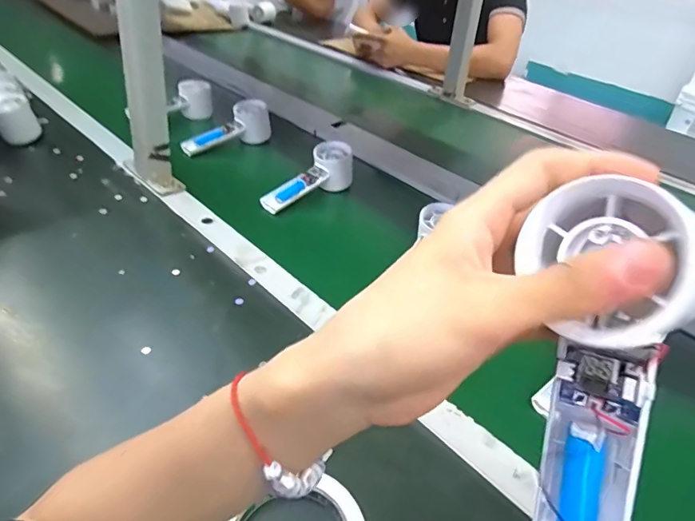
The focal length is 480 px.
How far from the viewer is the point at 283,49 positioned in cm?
155.8

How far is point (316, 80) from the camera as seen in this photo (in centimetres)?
168.9

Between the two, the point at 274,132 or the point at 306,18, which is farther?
the point at 306,18

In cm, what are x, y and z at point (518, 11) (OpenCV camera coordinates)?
(44.9, -65.2, 124.7)

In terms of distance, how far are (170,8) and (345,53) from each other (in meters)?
0.558

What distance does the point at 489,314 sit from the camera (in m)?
0.152

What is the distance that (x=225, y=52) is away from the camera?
148.4 centimetres

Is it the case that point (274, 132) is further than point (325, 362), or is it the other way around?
point (274, 132)

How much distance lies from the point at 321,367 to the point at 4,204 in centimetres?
64.9

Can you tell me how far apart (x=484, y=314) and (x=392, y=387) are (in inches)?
1.64

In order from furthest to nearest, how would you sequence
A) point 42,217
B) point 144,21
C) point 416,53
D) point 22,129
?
point 416,53 > point 22,129 > point 42,217 > point 144,21

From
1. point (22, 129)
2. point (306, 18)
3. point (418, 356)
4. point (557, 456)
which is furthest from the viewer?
point (306, 18)

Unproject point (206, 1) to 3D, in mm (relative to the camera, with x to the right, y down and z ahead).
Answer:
(-454, -832, 1533)

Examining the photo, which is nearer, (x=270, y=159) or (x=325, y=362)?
(x=325, y=362)

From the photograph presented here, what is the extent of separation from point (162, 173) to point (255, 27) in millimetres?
1000

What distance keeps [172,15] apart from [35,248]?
3.603 feet

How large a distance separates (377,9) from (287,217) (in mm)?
869

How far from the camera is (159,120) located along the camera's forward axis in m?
0.636

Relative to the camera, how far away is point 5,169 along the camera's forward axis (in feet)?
2.325

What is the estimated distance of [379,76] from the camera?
3.950 feet

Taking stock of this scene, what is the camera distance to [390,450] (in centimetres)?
39.2

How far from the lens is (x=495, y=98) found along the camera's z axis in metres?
1.232

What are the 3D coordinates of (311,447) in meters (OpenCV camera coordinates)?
(-0.016, 0.080, 0.205)
